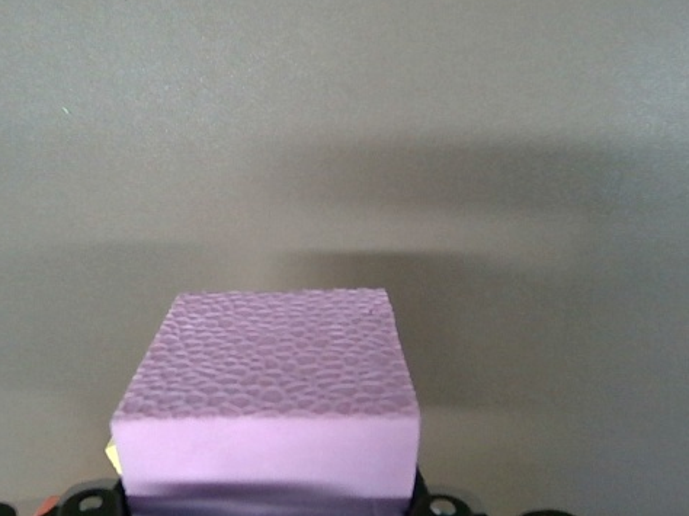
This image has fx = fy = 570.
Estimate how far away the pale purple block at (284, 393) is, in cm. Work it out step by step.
Real size ≈ 5.8 cm
Edges: (127, 391), (413, 395)
Size in pixels = sqrt((413 - 127)^2 + (395 - 391)^2) = 286 px
Depth = focal length * real size / size in pixels = 570 * 5.8 / 286 = 11.6 cm
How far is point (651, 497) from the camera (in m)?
0.290
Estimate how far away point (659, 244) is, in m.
0.259
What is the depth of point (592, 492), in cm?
29.0
